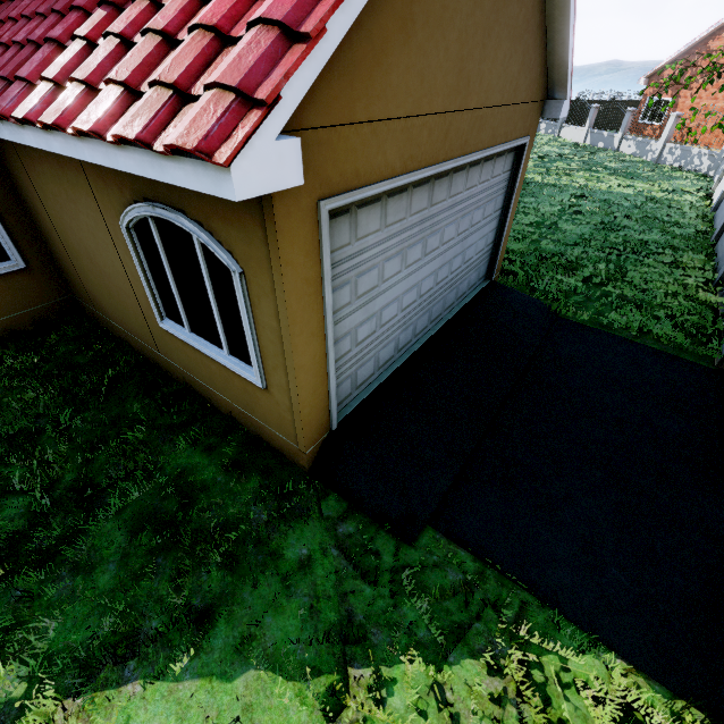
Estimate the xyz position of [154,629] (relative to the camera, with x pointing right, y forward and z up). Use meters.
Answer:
(-1.70, 2.98, -2.19)

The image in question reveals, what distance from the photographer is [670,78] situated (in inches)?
302

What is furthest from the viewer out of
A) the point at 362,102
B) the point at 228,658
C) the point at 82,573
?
the point at 82,573

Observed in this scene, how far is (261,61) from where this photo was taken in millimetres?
1817

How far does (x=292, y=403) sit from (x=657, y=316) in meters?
7.80

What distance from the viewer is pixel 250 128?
1.76m

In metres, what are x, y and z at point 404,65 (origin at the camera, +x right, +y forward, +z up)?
(0.34, 2.92, 2.39)

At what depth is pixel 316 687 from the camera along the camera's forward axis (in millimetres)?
2787

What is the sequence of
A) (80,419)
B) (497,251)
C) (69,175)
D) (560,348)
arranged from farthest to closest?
(497,251), (560,348), (80,419), (69,175)

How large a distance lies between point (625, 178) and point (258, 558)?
2261 centimetres

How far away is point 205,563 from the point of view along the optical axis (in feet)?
11.4

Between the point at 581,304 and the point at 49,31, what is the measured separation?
8.84 metres

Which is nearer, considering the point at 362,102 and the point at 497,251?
the point at 362,102

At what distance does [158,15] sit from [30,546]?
4691 millimetres

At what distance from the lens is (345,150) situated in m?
2.76

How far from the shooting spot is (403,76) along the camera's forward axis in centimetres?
296

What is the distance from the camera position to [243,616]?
3138 millimetres

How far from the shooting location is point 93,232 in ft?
15.1

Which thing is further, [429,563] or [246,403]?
[246,403]

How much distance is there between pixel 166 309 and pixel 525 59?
5.66 metres

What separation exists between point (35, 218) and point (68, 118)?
15.1ft

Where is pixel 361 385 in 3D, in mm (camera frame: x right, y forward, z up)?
(-11, 4754, -303)
